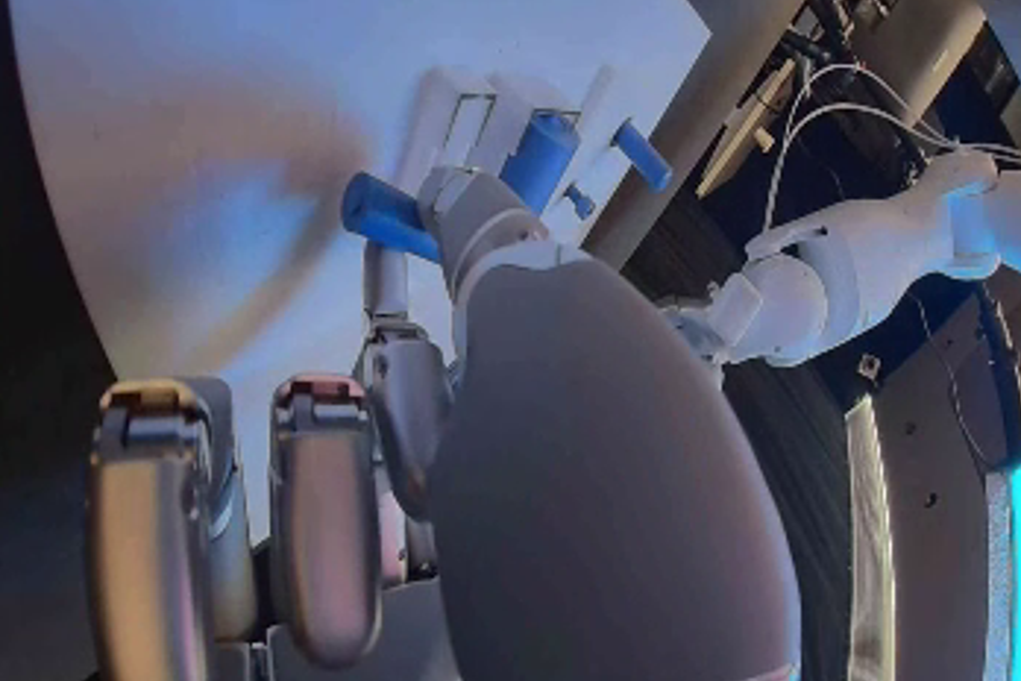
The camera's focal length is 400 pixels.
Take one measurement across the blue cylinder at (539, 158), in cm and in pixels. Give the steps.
Physical size ≈ 2.1 cm
Opposite edges: (517, 147), (564, 172)
Size in pixels = √((564 - 517)² + (172 - 147)²) = 53 px
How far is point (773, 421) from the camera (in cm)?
146.3
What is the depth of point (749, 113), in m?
1.280
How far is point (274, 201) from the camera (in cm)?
10.7
